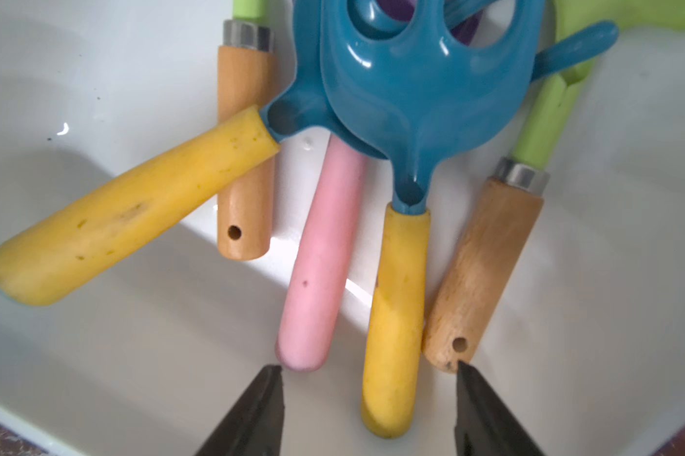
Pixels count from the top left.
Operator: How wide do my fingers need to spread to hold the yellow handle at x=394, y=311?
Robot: 22 mm
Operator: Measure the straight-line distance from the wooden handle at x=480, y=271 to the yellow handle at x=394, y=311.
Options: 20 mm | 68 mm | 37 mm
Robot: 37 mm
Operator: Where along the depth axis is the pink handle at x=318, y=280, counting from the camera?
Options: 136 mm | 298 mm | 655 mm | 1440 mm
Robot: 136 mm
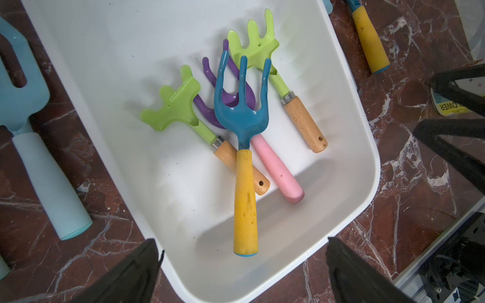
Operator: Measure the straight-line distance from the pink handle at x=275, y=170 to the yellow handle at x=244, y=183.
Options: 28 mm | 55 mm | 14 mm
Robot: 55 mm
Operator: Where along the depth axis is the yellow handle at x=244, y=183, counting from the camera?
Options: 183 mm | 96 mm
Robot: 183 mm
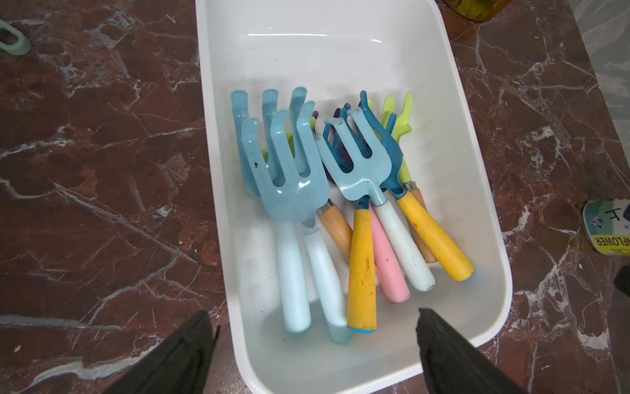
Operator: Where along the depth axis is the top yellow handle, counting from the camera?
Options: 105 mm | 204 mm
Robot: 204 mm
